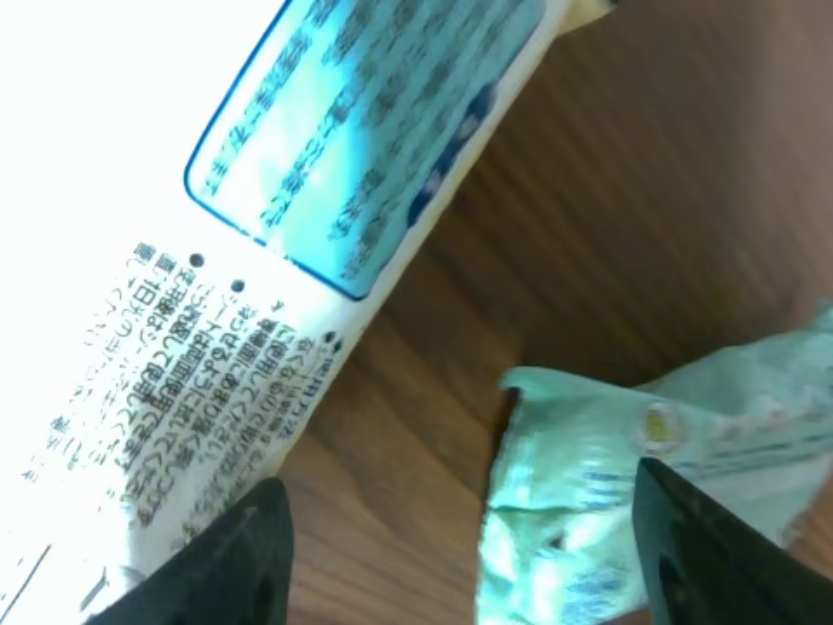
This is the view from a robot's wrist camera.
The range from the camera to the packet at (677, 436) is 13.9 cm.
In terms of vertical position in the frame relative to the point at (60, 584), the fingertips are further up.
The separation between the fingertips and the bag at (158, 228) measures 6.3 cm.
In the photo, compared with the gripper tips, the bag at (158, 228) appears higher.
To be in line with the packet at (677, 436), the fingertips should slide 5.7 cm right.
